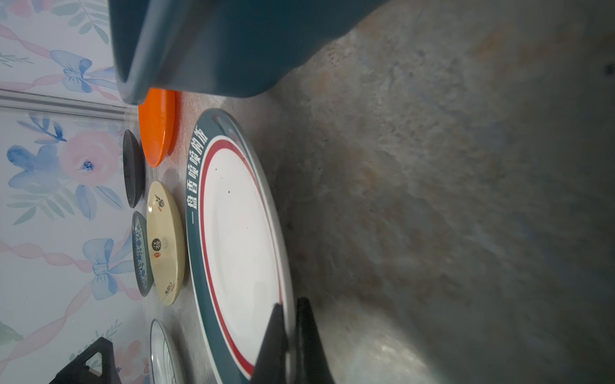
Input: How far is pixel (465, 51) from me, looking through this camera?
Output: 7.2 cm.
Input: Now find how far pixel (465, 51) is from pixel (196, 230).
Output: 21.2 cm.
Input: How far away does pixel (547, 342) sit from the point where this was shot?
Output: 6.5 cm.
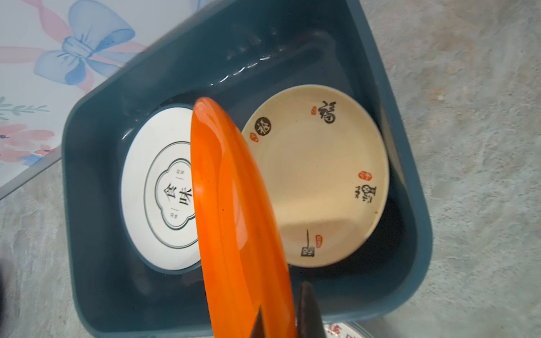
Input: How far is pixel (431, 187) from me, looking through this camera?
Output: 20.1 cm.
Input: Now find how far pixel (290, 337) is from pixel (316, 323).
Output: 1.0 cm.
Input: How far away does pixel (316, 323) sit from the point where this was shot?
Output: 7.4 cm.
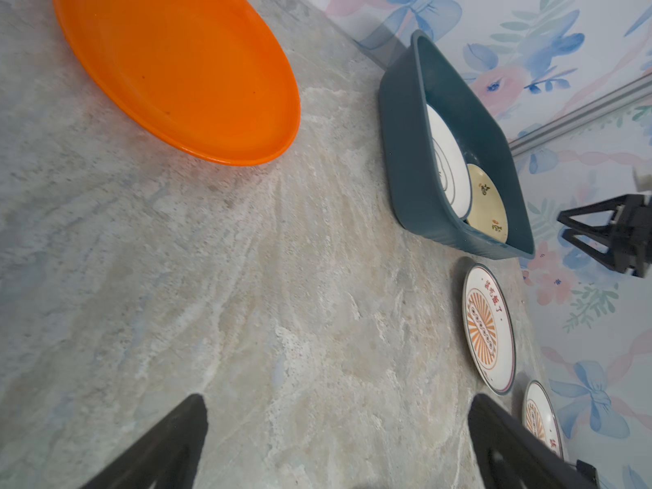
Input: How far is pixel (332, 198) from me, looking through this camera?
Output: 26.9 cm.
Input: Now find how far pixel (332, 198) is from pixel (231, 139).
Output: 10.2 cm.
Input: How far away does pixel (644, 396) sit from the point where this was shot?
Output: 50.5 cm.
